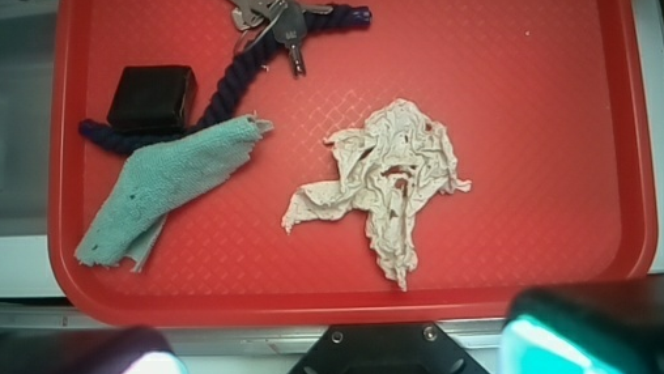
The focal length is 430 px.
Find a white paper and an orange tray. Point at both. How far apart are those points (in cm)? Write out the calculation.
White paper: pixel (398, 161), depth ≈ 31.5 cm
Orange tray: pixel (510, 46), depth ≈ 33.3 cm
Offset in the image plane ≈ 12.9 cm
Depth offset = 33.3 - 31.5 = 1.8 cm
Distance = sqrt(offset in the image plane^2 + depth offset^2) = sqrt(12.9^2 + 1.8^2) = 13.0 cm
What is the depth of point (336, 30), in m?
0.331
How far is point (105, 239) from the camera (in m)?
0.297
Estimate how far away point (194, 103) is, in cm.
32.4
